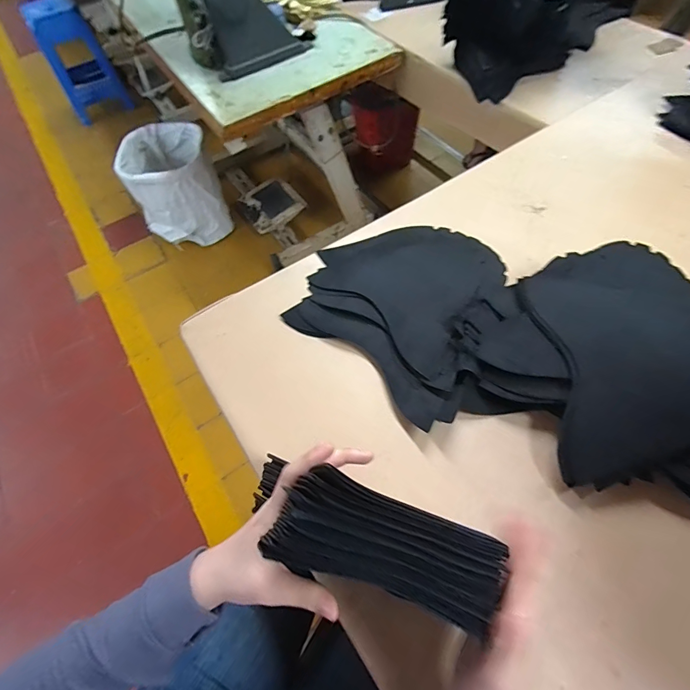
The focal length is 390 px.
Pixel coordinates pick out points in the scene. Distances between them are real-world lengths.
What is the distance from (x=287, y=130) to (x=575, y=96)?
102.4cm

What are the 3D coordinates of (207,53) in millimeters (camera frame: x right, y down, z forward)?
(-361, -769, 1037)

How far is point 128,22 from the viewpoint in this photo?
1.282 m

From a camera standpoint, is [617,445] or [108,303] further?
[108,303]

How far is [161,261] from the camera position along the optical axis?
1664mm

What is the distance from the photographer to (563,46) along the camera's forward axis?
91.3cm

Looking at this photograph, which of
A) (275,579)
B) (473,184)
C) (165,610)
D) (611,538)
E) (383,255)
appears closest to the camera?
(275,579)

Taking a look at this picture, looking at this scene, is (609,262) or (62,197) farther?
(62,197)

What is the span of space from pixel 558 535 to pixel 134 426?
1.342 metres

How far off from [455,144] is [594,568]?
6.213 feet

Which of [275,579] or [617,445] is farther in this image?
[617,445]

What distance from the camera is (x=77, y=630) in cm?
31.4

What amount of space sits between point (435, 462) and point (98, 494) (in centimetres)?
120.5

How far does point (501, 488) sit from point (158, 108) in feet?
7.997

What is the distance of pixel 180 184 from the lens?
146.9 centimetres

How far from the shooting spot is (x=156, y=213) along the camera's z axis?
5.022 feet

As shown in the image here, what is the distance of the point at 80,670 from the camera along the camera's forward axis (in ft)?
0.980

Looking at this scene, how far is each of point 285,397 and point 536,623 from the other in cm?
36.5

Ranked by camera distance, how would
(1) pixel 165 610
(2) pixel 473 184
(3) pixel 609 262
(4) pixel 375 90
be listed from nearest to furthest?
(1) pixel 165 610 < (3) pixel 609 262 < (2) pixel 473 184 < (4) pixel 375 90

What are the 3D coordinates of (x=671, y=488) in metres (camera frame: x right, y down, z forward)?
(0.364, 0.159, 0.438)

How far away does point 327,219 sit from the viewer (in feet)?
5.440

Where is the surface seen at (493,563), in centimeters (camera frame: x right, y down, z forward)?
(10.9, 16.0, 28.8)

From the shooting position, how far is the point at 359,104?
5.167 ft
